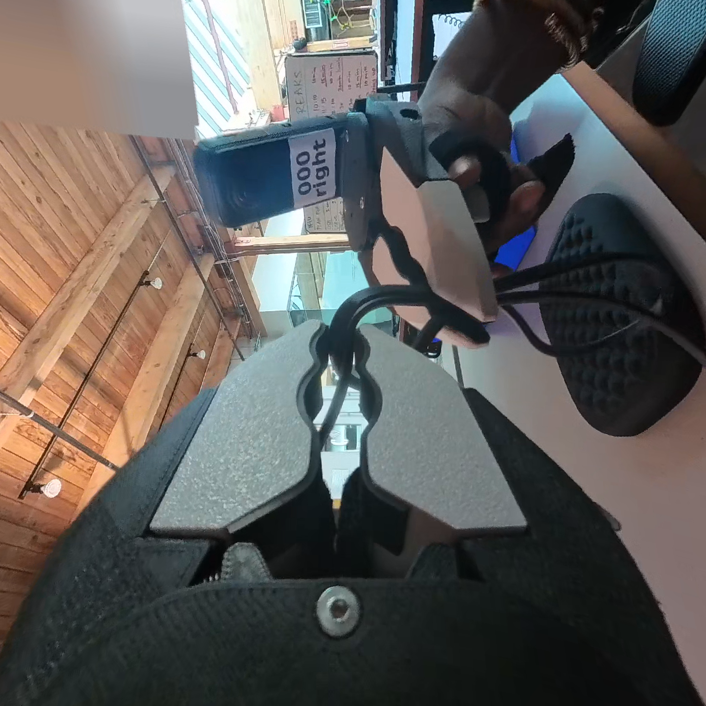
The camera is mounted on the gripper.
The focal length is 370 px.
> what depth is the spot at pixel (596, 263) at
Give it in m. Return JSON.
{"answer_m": 0.263}
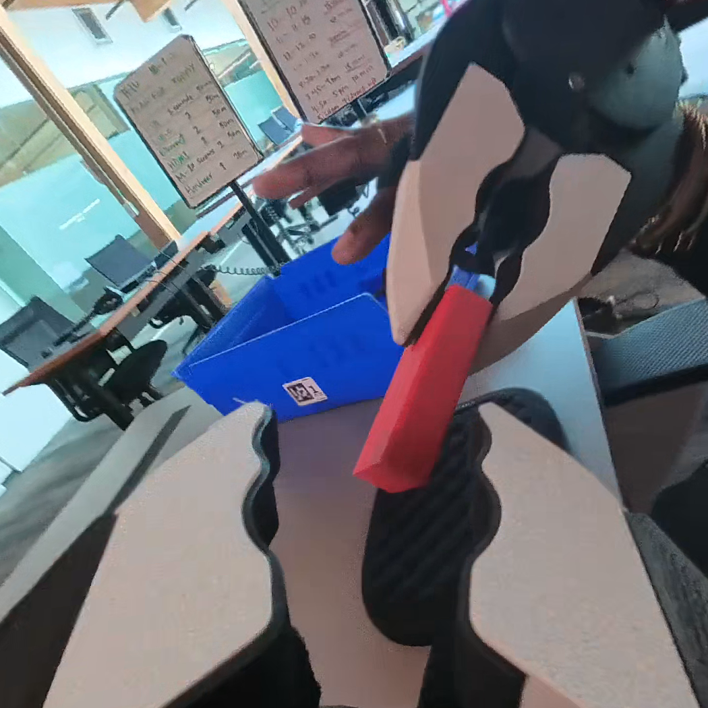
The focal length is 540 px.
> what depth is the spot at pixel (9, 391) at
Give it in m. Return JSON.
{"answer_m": 2.669}
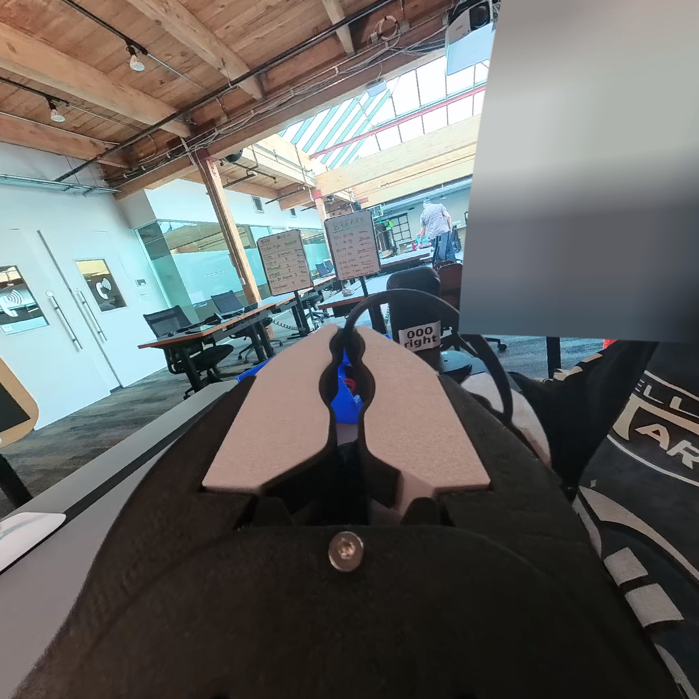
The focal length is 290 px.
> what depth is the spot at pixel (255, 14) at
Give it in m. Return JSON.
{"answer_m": 2.889}
